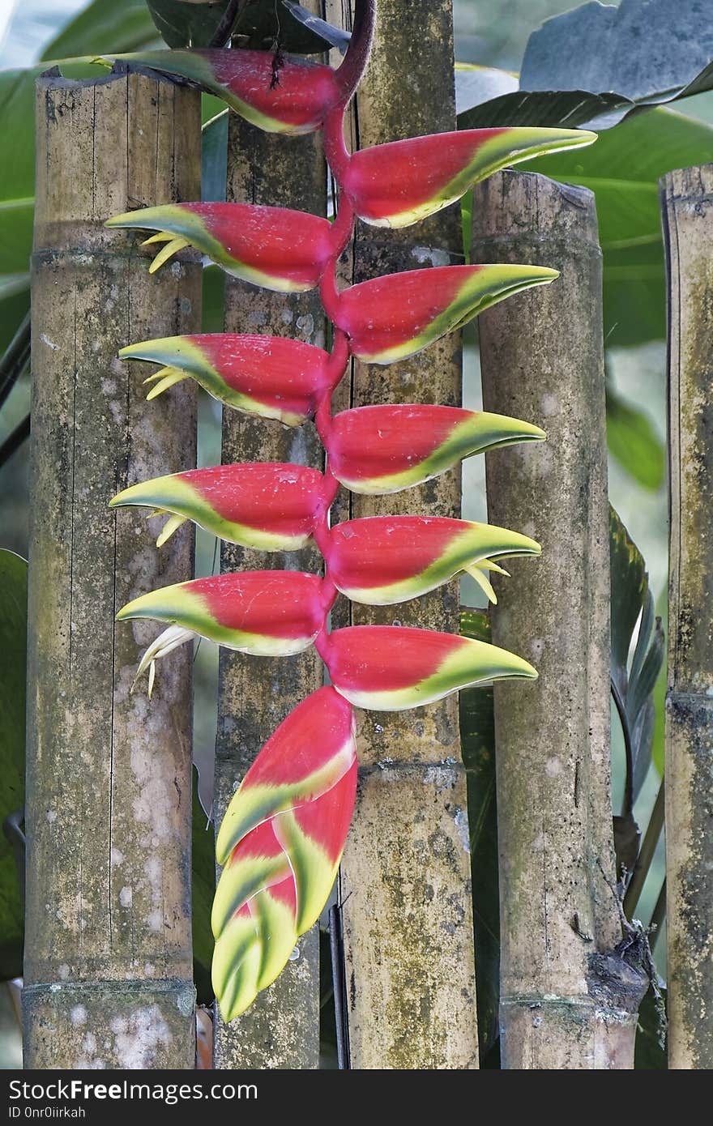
For the vertical bamboo cane at pixel (300, 672), is its width over 8 cm? Answer: No.
Between the heliconia flower at pixel (282, 846) and the vertical bamboo cane at pixel (300, 672), which is nearer the lens? Answer: The heliconia flower.
